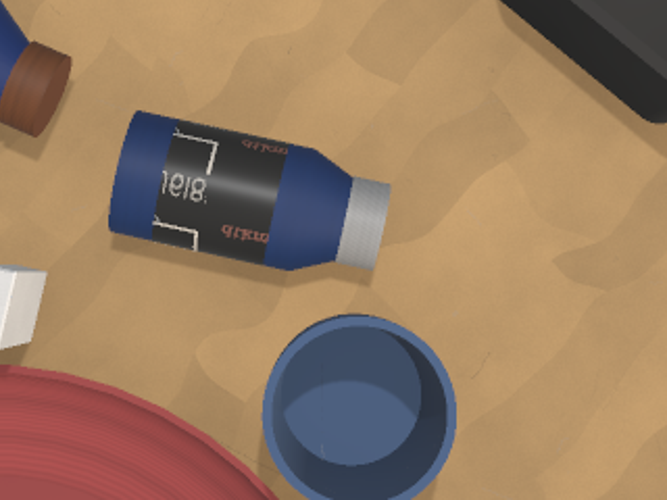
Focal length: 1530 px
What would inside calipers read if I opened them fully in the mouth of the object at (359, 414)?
52 millimetres.
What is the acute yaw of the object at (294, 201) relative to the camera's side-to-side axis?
12 degrees.
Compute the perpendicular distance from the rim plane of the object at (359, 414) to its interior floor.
77 millimetres.
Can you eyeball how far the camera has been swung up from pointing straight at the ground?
1 degree.
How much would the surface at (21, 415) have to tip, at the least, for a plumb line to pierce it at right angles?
20 degrees.
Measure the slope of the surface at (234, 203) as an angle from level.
9 degrees.
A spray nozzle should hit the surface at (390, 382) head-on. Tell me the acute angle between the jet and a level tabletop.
90 degrees.
